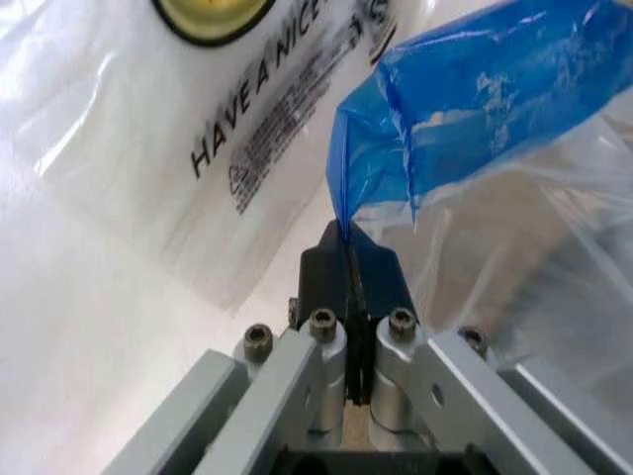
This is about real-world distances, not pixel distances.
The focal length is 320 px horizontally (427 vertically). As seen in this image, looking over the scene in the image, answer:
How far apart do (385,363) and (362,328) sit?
0.036 feet

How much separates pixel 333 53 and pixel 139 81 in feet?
0.512

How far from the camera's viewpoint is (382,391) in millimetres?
94

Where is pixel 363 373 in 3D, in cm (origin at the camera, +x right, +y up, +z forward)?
(1.5, -3.1, 10.0)

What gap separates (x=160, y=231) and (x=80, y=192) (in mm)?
55

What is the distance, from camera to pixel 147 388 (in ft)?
1.161

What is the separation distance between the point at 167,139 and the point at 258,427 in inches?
7.28

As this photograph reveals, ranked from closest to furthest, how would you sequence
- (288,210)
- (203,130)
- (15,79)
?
(15,79) → (203,130) → (288,210)

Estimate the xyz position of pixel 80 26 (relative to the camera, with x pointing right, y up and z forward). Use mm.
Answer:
(-114, 78, 155)

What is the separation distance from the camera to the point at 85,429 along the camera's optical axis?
1.061 feet

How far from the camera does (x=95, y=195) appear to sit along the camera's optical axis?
194 millimetres

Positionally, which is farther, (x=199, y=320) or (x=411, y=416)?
(x=199, y=320)

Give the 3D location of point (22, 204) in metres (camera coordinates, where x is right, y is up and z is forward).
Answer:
(-0.185, 0.017, 0.201)

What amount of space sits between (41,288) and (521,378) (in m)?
0.293

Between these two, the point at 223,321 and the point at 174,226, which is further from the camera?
the point at 223,321

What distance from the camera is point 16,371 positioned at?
9.80 inches

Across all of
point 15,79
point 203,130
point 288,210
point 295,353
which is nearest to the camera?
point 295,353

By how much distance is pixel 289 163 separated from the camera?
0.966ft

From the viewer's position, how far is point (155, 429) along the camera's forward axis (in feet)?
0.209

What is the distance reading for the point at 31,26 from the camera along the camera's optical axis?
5.71 inches

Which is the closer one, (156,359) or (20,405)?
(20,405)

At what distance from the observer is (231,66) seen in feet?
0.705

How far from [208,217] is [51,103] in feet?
0.374
